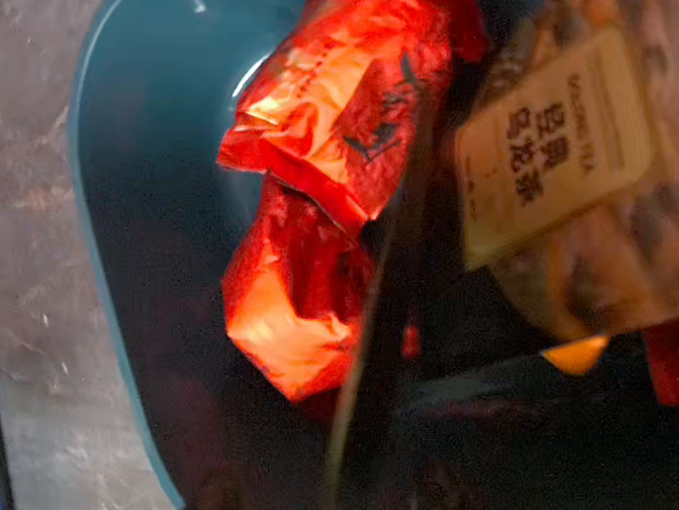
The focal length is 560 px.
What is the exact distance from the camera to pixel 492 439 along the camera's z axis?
170 mm

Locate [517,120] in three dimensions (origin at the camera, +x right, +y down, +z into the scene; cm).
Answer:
(3.9, -2.8, 12.2)

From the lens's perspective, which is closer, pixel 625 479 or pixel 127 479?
pixel 625 479

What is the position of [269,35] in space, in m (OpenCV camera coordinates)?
(-0.026, -0.075, 0.197)

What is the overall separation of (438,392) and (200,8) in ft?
0.452

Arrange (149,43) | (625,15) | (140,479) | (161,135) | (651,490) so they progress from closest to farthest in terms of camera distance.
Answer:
(625,15) → (651,490) → (149,43) → (161,135) → (140,479)

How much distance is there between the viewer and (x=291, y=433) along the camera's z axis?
20.1 cm

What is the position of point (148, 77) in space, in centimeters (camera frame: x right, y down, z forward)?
(-6.6, -5.7, 18.5)

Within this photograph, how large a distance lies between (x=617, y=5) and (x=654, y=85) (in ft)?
0.060

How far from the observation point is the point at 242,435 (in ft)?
0.636

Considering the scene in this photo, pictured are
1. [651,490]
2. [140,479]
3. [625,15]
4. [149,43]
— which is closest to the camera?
[625,15]

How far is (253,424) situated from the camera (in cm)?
19.9

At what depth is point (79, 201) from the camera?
18.1 centimetres

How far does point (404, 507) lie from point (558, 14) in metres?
0.121

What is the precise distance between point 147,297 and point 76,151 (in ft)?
0.164

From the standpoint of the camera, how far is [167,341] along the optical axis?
0.190 meters

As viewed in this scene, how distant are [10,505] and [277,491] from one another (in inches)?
11.15

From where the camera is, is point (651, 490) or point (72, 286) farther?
point (72, 286)

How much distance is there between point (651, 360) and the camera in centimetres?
14.3

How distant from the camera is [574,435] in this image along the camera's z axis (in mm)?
154

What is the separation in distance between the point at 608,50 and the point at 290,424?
0.494 feet

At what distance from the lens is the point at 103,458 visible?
31.4 centimetres

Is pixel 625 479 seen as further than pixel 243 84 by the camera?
No
